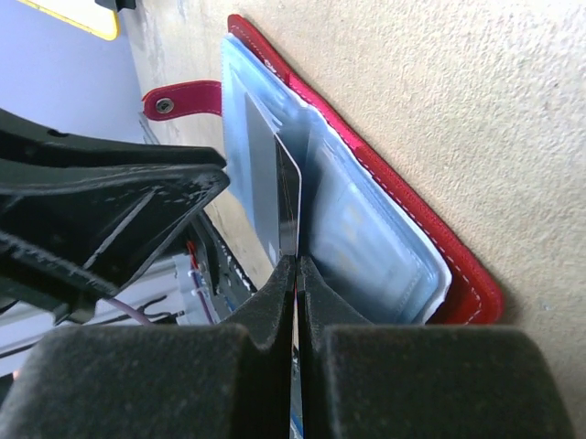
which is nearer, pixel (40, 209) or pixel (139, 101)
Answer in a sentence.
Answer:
Looking at pixel (40, 209) and pixel (139, 101), the camera sits closer to pixel (40, 209).
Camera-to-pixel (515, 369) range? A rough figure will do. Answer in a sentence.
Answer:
Pixel (515, 369) appears at a camera distance of 32 millimetres.
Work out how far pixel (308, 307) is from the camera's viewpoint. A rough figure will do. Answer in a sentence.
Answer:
The photo places pixel (308, 307) at a depth of 90 millimetres.
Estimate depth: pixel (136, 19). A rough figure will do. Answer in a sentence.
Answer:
The camera is separated from pixel (136, 19) by 405 millimetres.
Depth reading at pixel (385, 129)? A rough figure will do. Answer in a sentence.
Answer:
Pixel (385, 129) lies at roughly 99 millimetres from the camera.
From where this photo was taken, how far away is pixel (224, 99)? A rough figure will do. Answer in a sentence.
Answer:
Pixel (224, 99) appears at a camera distance of 174 millimetres.
